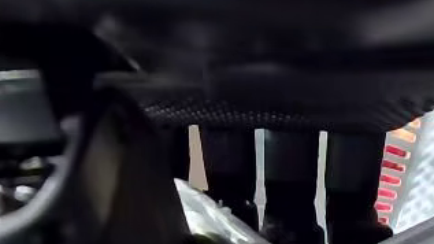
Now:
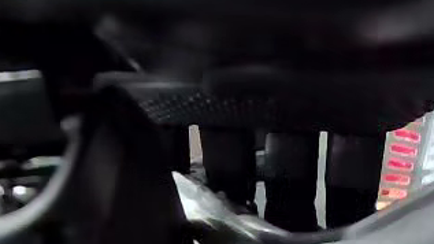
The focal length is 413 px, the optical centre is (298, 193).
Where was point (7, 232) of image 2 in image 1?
on the gripper
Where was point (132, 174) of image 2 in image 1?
on the gripper
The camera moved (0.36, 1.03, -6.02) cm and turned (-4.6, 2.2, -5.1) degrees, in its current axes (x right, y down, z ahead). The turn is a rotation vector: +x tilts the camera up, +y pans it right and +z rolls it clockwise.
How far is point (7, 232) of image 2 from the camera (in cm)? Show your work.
In image 1: it moves with the camera, so can't triangulate
Depth by eye ≈ 4.3 cm
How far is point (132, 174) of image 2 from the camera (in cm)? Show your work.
In image 1: it moves with the camera, so can't triangulate
Depth by eye ≈ 5.4 cm
